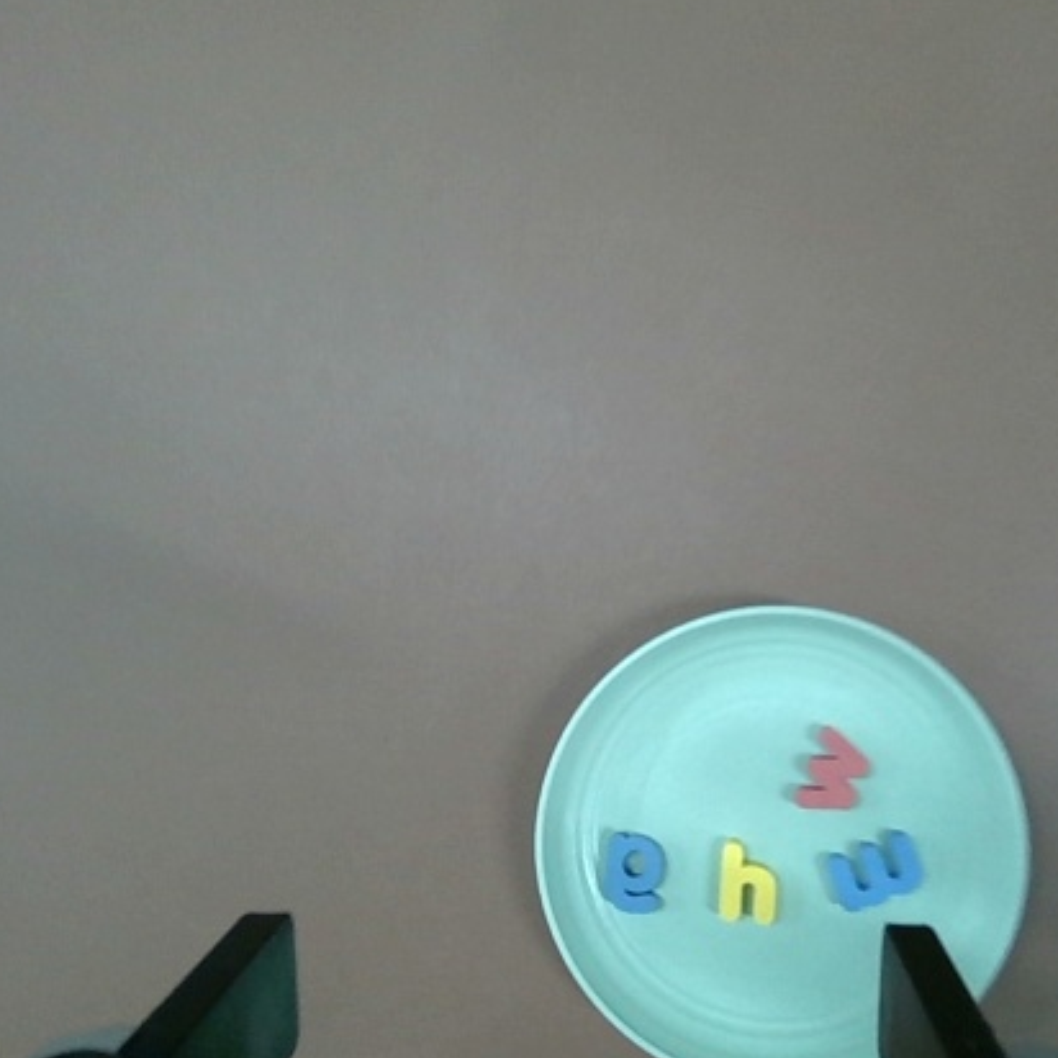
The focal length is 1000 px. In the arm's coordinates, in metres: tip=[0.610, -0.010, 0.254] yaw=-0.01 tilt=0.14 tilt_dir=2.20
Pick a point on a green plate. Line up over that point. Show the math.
Green plate: pixel (697, 715)
Where the gripper would land: (681, 751)
Gap right in the picture ≈ 0.007 m
Gap up in the picture ≈ 0.016 m
Picture right, in the arm's axes = (cos(yaw), sin(yaw)) = (cos(-0.01), sin(-0.01)) = (1.000, -0.010)
Picture up, in the arm's axes = (-sin(yaw), cos(yaw)) = (0.010, 1.000)
Move = gap right × picture right + gap up × picture up = 0.007 × (1.000, -0.010) + 0.016 × (0.010, 1.000) = (0.007, 0.016) m
Target = tip + move = (0.610, -0.010) + (0.007, 0.016) = (0.617, 0.006) m
Distance to move = √(0.007² + 0.016²) = 0.017 m
Lined up to begin with (within 0.02 m)? 0.017 < 0.02, so yes
